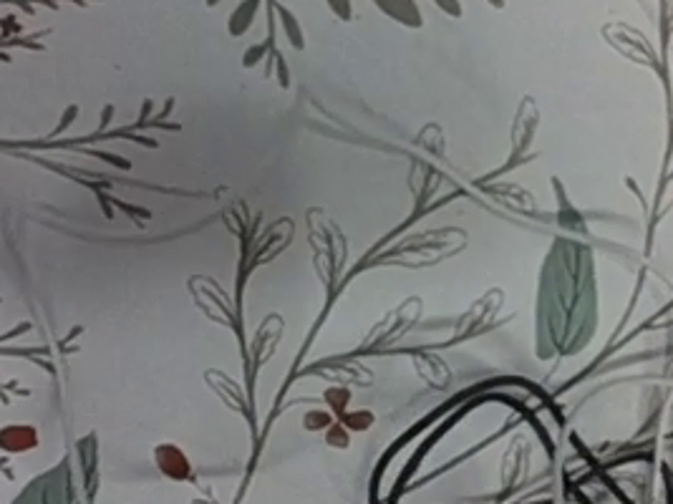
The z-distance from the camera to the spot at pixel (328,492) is 16.5 centimeters.
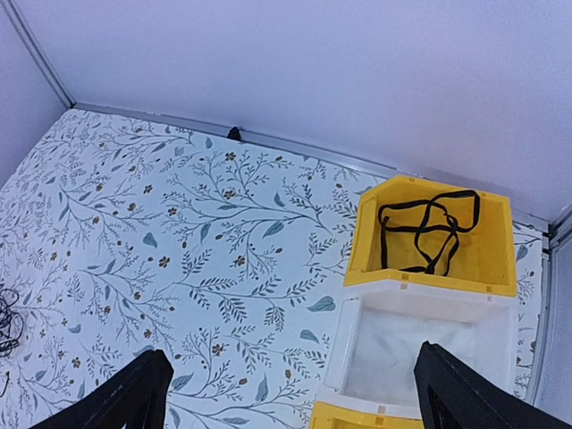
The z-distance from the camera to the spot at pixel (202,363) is 31.0 centimeters.
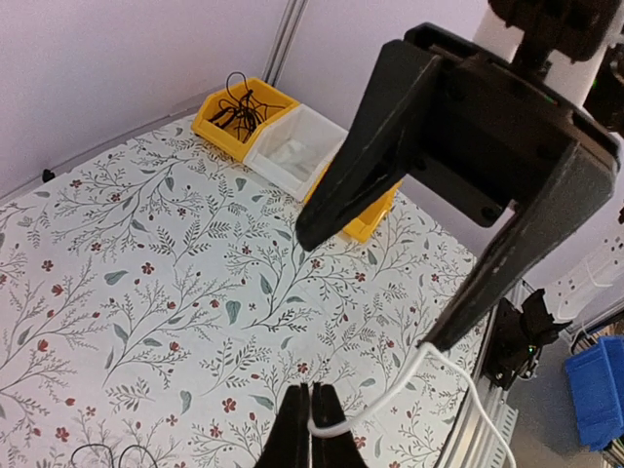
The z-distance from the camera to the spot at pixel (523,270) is 8.1 centimeters.
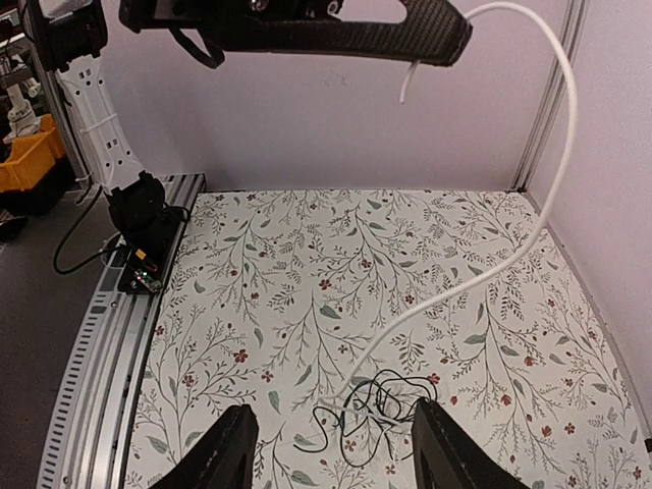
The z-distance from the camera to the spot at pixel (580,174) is 53.9 centimeters.
